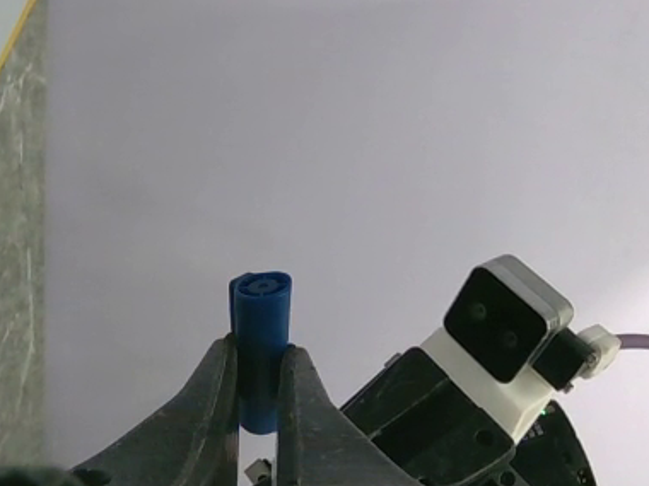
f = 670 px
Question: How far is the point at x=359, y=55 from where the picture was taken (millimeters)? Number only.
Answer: 738

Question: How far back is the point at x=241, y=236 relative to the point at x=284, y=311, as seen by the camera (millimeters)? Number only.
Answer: 584

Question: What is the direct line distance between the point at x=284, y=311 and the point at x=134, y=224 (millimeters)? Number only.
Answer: 611

